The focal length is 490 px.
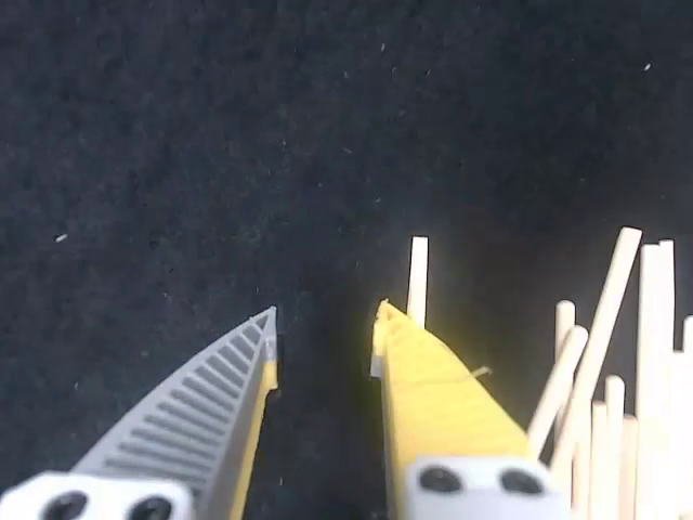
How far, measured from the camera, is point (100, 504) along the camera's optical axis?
0.223 ft

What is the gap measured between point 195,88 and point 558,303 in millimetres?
128

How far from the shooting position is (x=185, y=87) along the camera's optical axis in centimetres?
13.8

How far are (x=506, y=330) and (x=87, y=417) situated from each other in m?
0.131

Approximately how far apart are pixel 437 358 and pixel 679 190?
107mm

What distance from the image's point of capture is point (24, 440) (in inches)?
5.72

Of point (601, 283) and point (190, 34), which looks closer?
point (190, 34)

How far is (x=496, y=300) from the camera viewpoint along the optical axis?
0.513 ft

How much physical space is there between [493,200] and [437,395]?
0.250 feet

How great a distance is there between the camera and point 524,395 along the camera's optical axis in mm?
161

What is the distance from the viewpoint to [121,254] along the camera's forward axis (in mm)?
142

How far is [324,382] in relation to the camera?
0.153 metres

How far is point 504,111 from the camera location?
148 millimetres

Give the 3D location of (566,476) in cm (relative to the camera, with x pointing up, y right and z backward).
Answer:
(-7.2, 7.6, -16.1)

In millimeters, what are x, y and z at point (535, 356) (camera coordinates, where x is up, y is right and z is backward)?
(-34, 65, -160)

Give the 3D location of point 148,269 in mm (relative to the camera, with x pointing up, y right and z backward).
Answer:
(-5, -54, -144)

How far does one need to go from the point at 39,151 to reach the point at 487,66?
0.130m

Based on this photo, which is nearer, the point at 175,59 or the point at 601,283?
the point at 175,59

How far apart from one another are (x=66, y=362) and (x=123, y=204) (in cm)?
4.9

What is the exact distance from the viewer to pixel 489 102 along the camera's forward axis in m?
0.147
